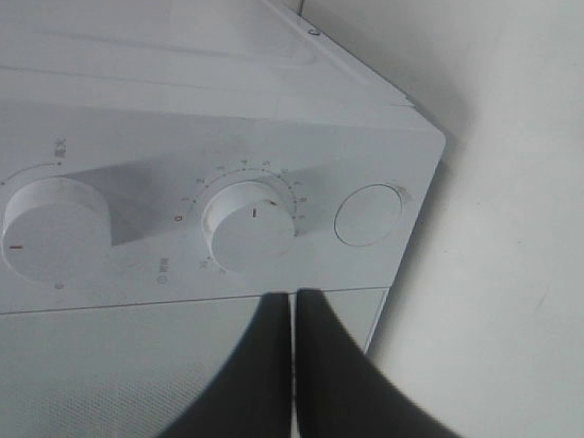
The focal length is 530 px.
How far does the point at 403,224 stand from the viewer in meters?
0.263

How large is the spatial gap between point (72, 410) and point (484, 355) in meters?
0.197

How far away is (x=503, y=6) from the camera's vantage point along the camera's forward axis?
0.240m

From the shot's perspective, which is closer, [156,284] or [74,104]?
[74,104]

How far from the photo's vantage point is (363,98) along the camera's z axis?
26.4 centimetres

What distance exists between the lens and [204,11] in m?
0.352

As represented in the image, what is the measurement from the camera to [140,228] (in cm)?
21.9

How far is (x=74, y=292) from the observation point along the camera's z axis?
9.02 inches

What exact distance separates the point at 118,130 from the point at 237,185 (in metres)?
0.053

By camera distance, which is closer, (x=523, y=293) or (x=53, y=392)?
(x=523, y=293)

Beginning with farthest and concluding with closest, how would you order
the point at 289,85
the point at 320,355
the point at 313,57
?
the point at 313,57 → the point at 289,85 → the point at 320,355

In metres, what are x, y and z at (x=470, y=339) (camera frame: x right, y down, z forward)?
(0.081, 0.055, 0.248)

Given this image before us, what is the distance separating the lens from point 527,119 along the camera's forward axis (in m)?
0.225

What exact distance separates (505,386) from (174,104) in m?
0.177

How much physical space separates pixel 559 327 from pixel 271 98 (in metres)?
0.147

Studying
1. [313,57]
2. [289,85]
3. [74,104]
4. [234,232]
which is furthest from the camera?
[313,57]

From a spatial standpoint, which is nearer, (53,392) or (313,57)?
(53,392)

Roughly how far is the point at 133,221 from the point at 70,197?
3.4 centimetres

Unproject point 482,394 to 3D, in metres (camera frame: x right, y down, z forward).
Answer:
(0.083, 0.076, 0.240)

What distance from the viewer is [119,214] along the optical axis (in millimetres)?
212

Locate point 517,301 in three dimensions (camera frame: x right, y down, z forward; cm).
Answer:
(9.3, 3.4, 22.4)

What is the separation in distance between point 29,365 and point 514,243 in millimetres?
220

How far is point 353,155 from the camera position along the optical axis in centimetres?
23.3
